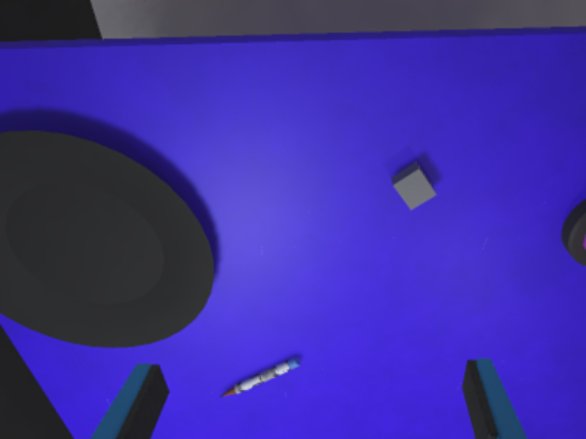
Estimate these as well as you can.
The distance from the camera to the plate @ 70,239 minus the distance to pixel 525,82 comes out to 12.5 cm.
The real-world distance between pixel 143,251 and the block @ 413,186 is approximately 29.3 cm.
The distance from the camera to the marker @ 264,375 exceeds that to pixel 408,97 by 19.2 cm.
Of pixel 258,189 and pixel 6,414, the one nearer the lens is pixel 258,189.
